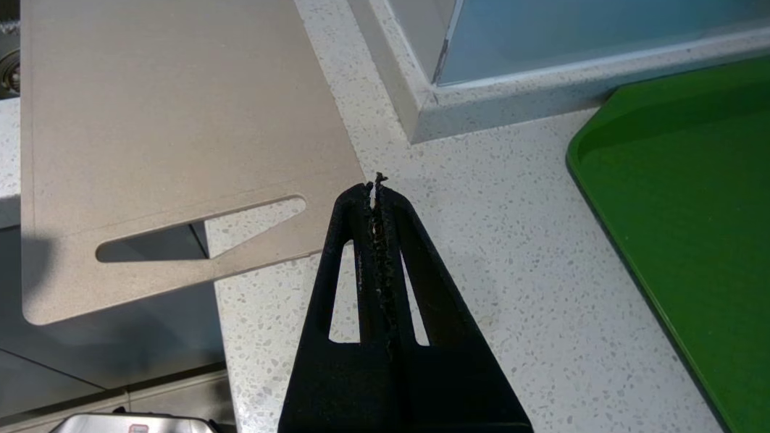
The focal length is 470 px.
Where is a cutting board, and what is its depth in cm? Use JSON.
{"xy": [173, 108], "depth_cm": 38.3}
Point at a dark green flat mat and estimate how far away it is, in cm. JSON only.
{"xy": [702, 245], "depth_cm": 33.6}
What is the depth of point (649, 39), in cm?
36.1
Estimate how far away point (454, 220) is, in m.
0.340
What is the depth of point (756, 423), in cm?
27.7
